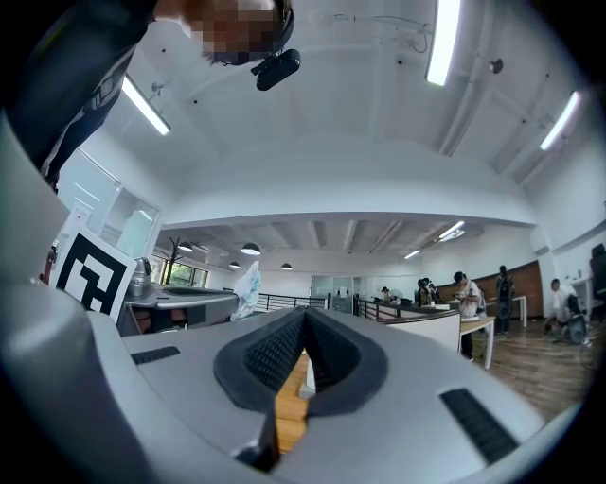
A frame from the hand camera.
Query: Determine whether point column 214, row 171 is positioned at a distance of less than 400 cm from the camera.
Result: Yes.
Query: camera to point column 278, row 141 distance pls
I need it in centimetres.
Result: 228
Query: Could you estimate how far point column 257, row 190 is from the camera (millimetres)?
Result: 1953
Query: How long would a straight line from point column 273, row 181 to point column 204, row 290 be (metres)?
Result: 2.03
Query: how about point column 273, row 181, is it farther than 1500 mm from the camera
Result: Yes.
